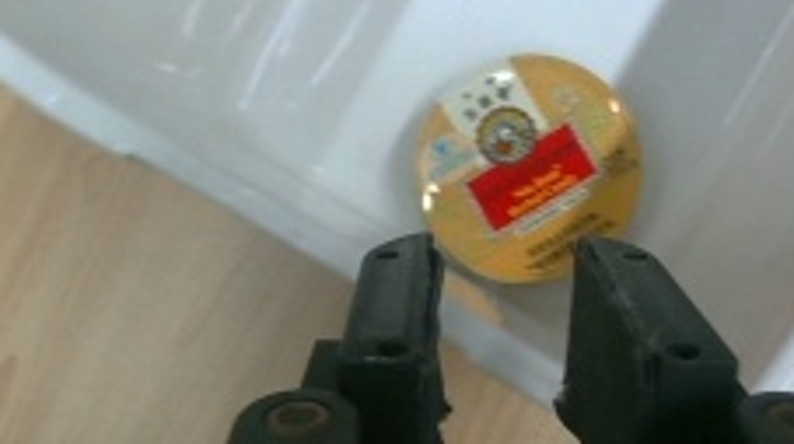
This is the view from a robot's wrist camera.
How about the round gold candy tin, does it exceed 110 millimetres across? no
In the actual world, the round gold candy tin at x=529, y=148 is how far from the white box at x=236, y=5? 111 millimetres
